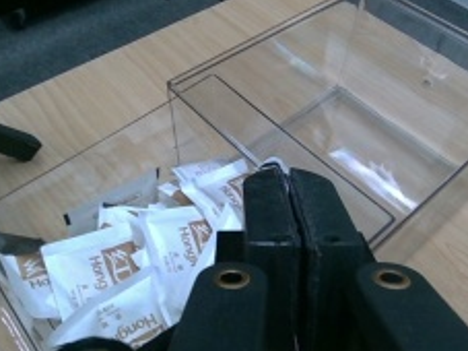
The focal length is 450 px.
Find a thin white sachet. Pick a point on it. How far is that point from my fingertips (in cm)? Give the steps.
Where the fingertips would meet: pixel (279, 211), depth ≈ 11.2 cm
Thin white sachet: pixel (91, 261), depth ≈ 24.8 cm
Ahead = object depth - fingertip depth = 24.8 - 11.2 = 13.6 cm
Right of the fingertips ≈ -9.3 cm
Down from the fingertips ≈ 3.7 cm
Distance = √(ahead² + right² + down²) = √(13.6² + (-9.3)² + 3.7²) = 16.9 cm
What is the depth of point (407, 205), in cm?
35.4
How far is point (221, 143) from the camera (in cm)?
27.6
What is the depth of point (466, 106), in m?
0.342
